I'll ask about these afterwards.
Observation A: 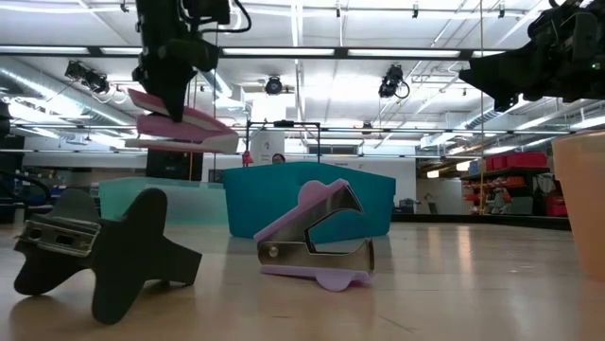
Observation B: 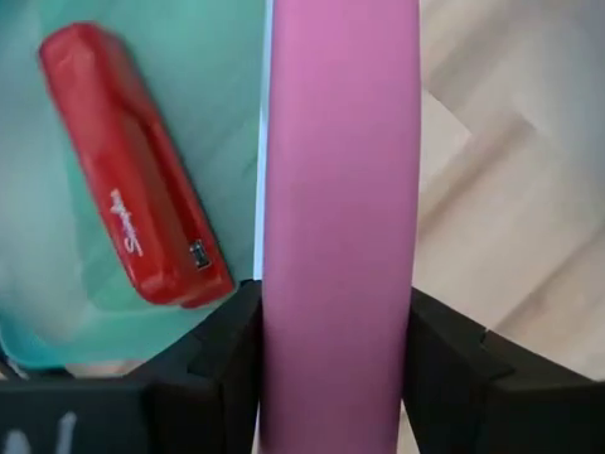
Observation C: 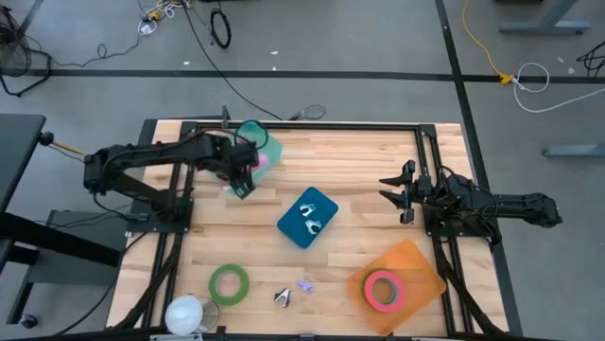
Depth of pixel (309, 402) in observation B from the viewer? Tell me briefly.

It's about 8 centimetres away.

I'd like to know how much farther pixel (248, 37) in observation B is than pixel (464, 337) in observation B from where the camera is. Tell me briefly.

That's about 19 centimetres.

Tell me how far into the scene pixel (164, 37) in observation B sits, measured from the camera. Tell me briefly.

26 centimetres from the camera.

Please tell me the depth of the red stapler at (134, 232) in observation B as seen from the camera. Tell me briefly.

It's 21 centimetres away.

